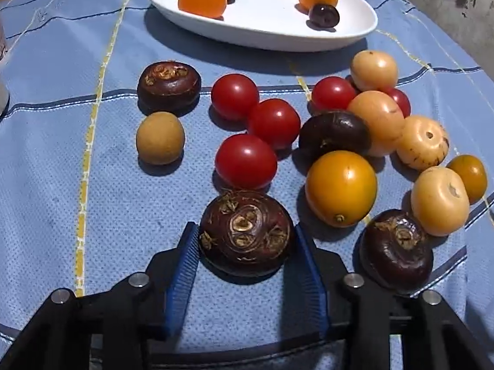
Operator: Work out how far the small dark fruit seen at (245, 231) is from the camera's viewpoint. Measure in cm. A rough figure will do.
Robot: 11 centimetres.
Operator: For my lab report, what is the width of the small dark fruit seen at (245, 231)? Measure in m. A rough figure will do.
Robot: 0.04 metres.
